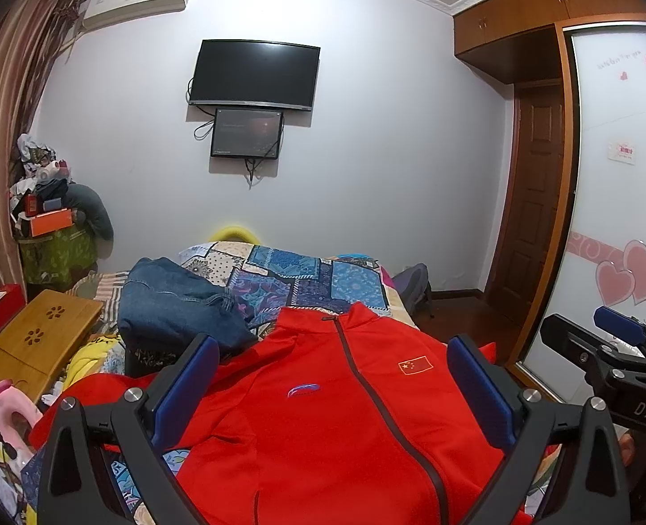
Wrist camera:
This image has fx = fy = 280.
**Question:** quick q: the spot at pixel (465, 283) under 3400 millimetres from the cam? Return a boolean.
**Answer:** true

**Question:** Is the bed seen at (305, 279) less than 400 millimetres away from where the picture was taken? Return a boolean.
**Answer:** false

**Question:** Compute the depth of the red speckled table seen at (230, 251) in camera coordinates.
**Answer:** I don't see any red speckled table in this image.

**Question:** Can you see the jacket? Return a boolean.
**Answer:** true

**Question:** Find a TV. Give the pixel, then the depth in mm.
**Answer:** (254, 73), 1209 millimetres

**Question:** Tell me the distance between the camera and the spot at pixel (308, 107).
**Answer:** 1352 millimetres

